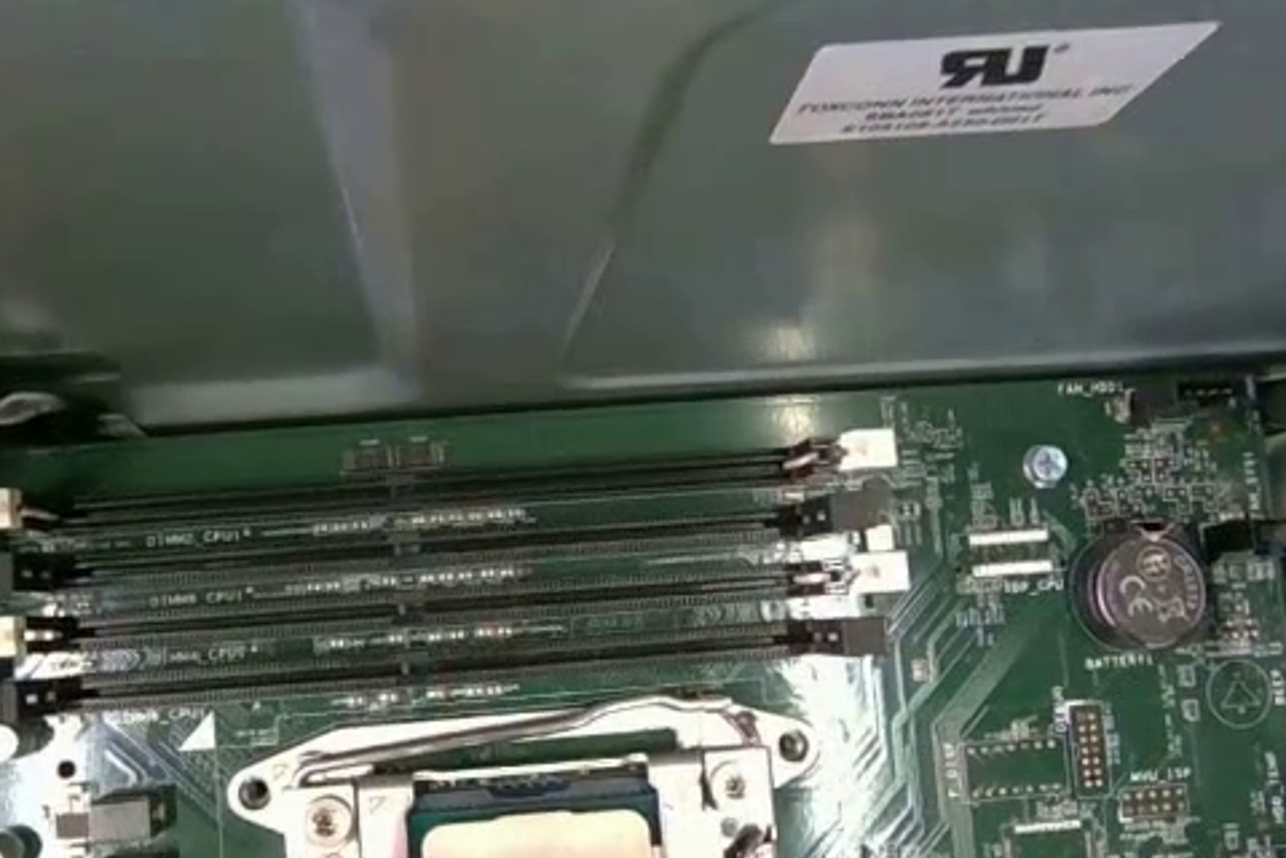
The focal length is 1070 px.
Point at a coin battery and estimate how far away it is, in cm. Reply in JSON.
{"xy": [1134, 591], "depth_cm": 18.7}
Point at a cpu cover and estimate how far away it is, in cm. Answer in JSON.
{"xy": [344, 832], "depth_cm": 17.7}
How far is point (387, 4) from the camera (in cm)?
7.0
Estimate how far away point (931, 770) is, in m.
0.189
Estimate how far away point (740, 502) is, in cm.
18.8
